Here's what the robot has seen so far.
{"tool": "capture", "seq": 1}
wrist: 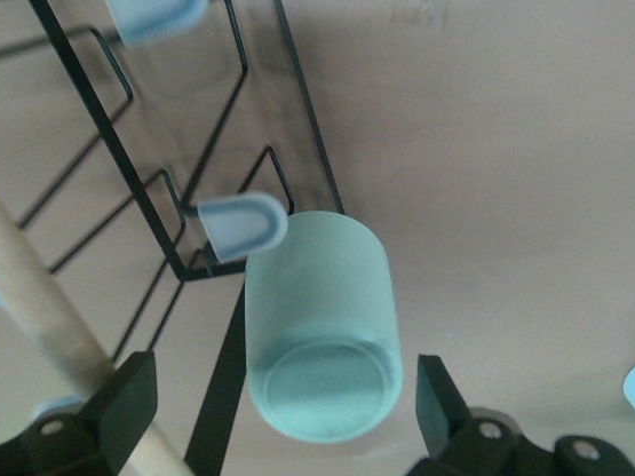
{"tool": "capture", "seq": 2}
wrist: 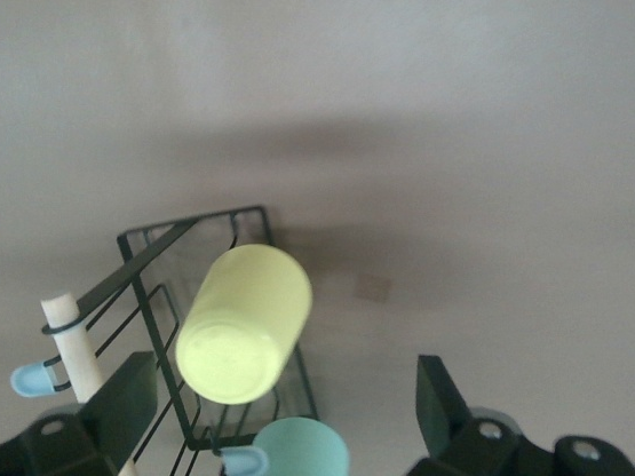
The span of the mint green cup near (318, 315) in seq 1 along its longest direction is 10.0 cm.
